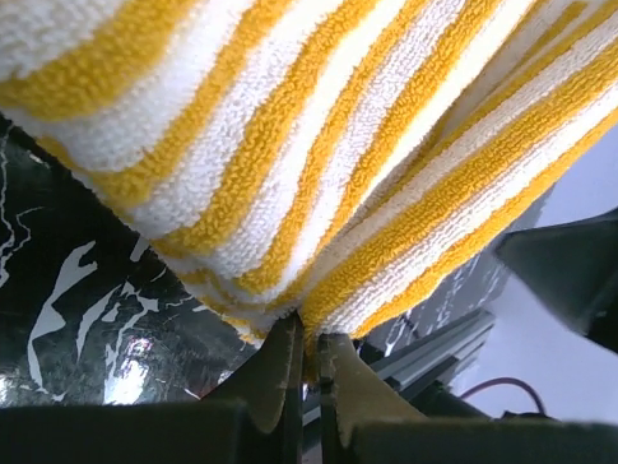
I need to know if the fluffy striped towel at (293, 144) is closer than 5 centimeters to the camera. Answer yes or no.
No
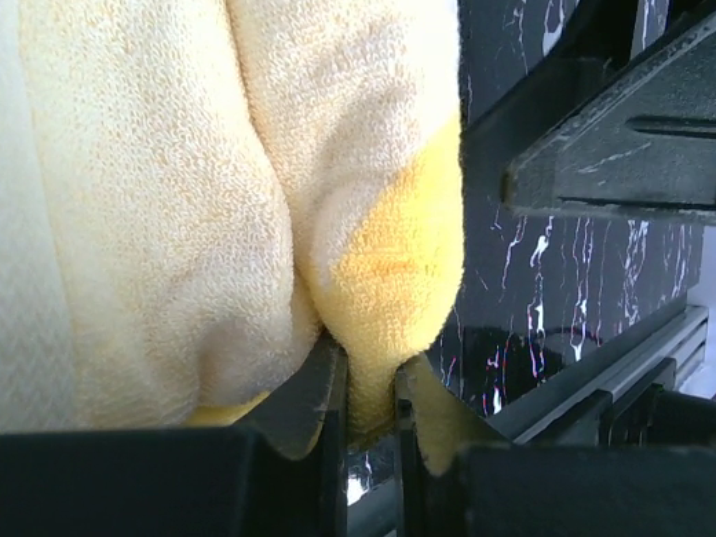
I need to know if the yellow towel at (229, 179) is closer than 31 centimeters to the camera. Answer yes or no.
Yes
